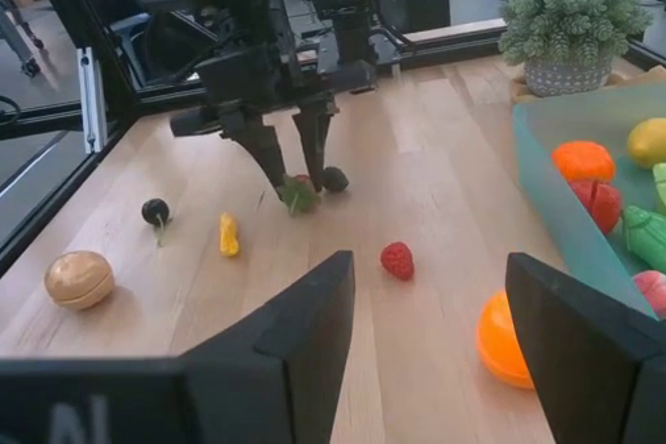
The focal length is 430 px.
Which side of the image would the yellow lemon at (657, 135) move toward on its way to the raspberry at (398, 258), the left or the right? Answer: Left.
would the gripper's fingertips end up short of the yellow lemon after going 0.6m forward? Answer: No.
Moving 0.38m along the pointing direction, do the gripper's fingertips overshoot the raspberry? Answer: Yes.
